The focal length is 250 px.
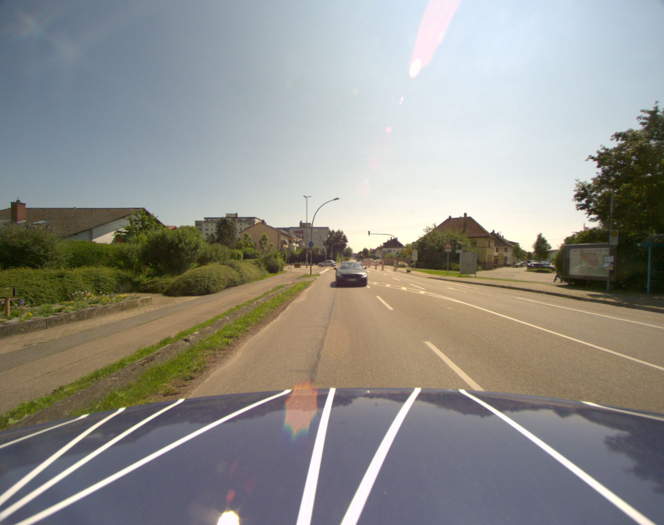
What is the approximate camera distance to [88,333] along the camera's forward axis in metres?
6.73

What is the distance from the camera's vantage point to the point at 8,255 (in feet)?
37.5

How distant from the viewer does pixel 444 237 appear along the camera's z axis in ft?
155

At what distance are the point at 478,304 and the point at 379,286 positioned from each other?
6103 mm

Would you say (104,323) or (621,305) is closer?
(104,323)

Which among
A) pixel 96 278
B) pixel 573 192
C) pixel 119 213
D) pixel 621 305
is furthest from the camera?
pixel 119 213

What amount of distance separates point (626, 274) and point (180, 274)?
80.8ft

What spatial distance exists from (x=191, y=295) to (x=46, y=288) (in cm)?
525

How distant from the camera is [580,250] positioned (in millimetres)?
14632

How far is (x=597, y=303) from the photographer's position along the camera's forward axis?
10.7 meters

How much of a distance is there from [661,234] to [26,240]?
98.1 feet

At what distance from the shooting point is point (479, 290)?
48.0ft

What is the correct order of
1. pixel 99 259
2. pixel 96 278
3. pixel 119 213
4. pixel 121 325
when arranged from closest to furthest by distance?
1. pixel 121 325
2. pixel 96 278
3. pixel 99 259
4. pixel 119 213

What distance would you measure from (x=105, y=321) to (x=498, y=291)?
17.9m

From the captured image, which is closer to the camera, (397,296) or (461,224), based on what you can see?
(397,296)

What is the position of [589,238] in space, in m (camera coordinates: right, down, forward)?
(14.95, -1.41, 14.54)

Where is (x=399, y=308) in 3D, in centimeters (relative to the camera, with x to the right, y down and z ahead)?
(225, 153, 837)

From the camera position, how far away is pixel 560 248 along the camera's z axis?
15611 mm

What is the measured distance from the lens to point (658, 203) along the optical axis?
11.4 metres

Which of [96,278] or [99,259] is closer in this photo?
[96,278]

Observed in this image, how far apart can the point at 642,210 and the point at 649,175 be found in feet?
5.58

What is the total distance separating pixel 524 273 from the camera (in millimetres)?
37940

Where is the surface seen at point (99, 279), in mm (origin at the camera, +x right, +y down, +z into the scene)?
(-11355, 838, 12373)
